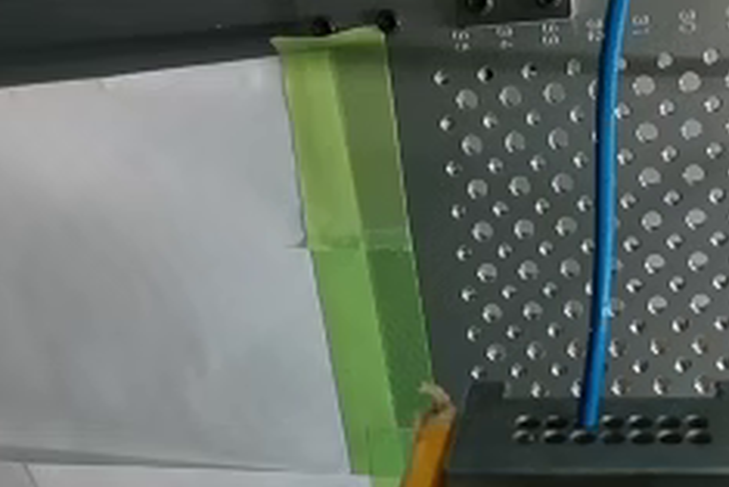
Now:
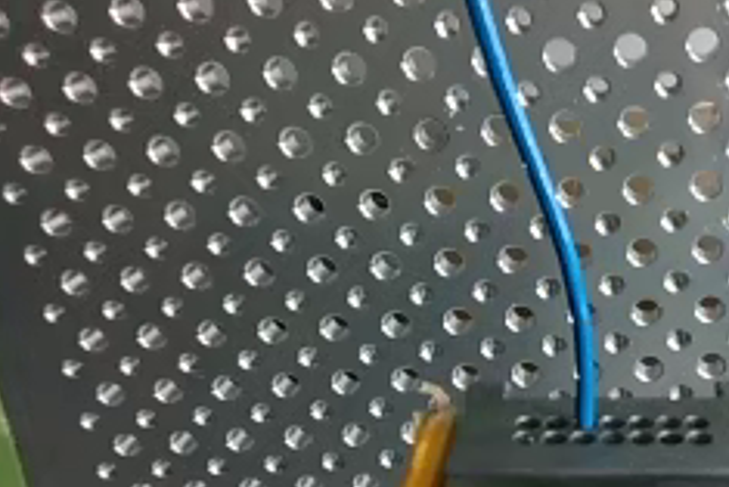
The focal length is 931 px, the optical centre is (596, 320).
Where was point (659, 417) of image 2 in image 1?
on the gripper
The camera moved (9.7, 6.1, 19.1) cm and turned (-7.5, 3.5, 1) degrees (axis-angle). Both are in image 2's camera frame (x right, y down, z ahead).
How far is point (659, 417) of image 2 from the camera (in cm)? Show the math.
Match in image 1: it moves with the camera, so can't triangulate
Depth ≈ 12.3 cm
